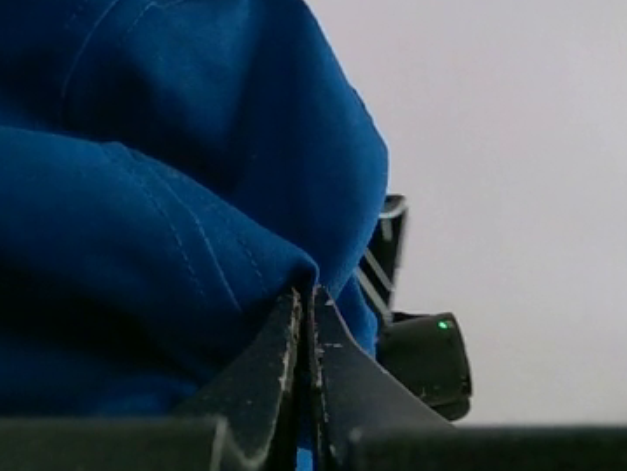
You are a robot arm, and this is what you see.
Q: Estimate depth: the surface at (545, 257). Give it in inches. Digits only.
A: 31.3
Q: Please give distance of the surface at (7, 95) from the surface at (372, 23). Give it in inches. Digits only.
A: 25.3
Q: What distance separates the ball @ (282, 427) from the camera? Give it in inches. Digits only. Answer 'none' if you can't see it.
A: none
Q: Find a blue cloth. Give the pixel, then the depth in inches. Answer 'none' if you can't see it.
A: (9, 182), 5.5 inches
